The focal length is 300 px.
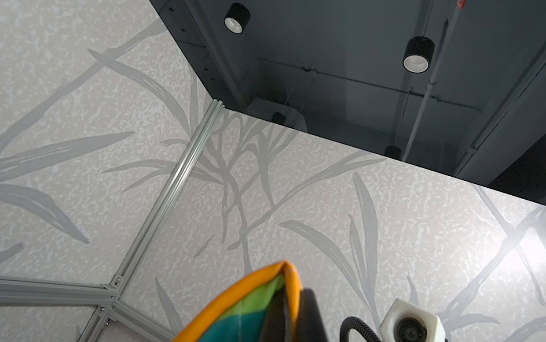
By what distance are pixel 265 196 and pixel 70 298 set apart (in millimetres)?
468

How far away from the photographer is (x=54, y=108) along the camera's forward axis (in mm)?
550

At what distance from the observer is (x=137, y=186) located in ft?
2.60

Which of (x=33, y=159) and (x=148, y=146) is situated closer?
(x=33, y=159)

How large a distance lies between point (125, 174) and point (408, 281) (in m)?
0.70

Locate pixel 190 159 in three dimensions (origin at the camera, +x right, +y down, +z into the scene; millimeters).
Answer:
(-241, -37, 905)

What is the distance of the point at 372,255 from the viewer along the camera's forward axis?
0.72 meters

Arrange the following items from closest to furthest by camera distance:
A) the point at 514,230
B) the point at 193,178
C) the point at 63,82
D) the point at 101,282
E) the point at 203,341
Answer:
the point at 203,341
the point at 63,82
the point at 514,230
the point at 101,282
the point at 193,178

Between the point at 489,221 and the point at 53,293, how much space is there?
37.38 inches

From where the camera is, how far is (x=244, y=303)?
0.10 m

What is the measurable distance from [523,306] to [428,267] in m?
0.19

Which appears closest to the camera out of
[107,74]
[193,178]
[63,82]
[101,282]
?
[63,82]

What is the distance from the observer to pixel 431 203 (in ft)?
2.37

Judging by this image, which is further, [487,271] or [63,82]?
[487,271]

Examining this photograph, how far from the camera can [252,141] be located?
2.966 ft

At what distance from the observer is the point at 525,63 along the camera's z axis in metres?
2.22

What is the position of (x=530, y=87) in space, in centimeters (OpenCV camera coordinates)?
(195.2, -58.8, 204.7)

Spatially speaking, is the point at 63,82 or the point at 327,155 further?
the point at 327,155

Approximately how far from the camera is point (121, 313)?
782 millimetres

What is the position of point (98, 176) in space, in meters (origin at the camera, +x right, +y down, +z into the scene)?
(-0.375, 0.006, 0.680)

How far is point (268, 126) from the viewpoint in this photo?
909 mm

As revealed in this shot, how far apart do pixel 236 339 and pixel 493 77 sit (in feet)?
11.54

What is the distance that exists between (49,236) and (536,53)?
3.00 m
